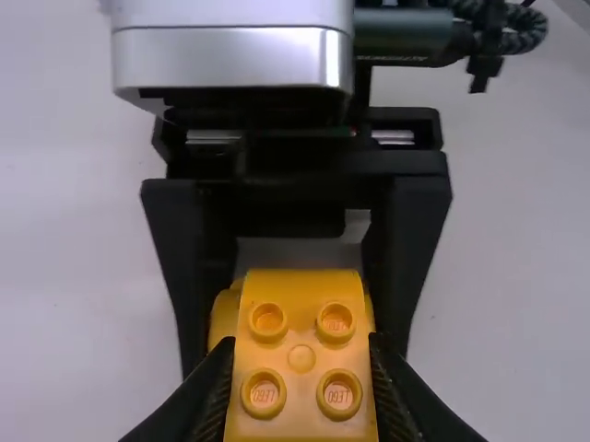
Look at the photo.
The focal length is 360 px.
[INFO] the point at [302, 148] rearward offset from the yellow block at pixel [302, 361]: 3.3 cm
[INFO] the point at [544, 236] rearward offset from the point at [166, 226]: 6.9 cm
[INFO] the point at [56, 20] rearward offset from the point at [238, 342]: 26.1 cm
